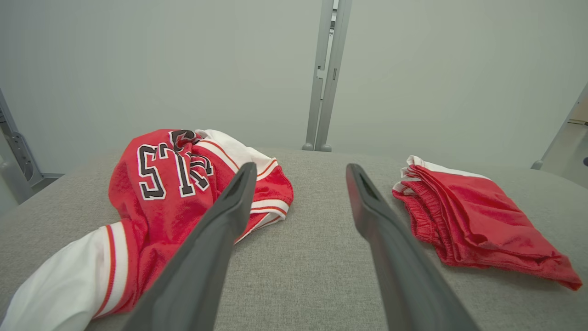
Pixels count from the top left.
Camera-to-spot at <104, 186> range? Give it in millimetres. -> roughly 316 mm
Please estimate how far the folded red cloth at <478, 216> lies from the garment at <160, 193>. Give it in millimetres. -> roughly 323 mm
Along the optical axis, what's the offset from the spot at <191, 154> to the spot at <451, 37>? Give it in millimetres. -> roughly 398 mm
